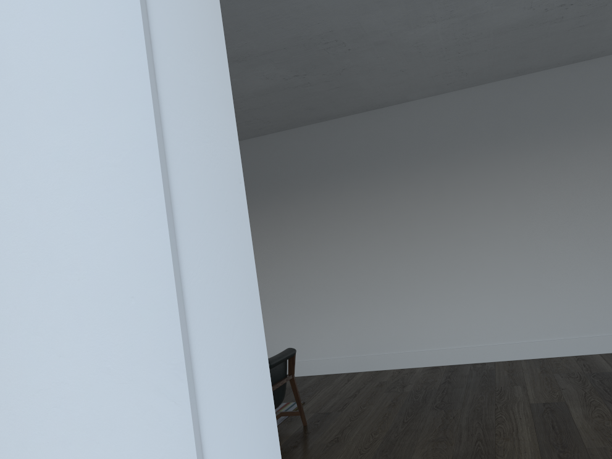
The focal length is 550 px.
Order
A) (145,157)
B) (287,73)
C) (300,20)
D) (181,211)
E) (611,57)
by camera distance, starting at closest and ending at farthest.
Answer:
1. (181,211)
2. (145,157)
3. (300,20)
4. (287,73)
5. (611,57)

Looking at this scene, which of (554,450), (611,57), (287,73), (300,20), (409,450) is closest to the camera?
(554,450)

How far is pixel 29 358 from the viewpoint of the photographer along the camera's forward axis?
1.58 m

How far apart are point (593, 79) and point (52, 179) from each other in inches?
242

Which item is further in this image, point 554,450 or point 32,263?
point 554,450

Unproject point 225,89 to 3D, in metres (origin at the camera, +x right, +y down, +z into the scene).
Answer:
(-0.20, -0.35, 1.35)

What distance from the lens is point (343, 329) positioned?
6.94m

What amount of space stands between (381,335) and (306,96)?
3.03 metres

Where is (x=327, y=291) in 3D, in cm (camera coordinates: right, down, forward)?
(28, 80, 702)

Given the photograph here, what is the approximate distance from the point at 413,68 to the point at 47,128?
15.0ft

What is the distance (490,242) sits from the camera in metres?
6.39

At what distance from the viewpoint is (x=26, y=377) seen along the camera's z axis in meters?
1.59

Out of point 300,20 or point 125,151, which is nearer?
point 125,151

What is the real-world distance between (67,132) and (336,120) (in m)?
5.69

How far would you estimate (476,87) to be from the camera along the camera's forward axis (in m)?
6.48

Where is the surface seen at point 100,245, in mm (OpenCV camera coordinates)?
(-566, 45, 1511)

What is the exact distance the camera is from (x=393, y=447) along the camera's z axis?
397 cm

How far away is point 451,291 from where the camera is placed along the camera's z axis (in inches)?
257

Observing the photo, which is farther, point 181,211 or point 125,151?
point 125,151

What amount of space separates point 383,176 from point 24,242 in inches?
219

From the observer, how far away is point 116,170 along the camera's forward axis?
1500 mm

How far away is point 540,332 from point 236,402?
581 cm

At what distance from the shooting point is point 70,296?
5.06 feet
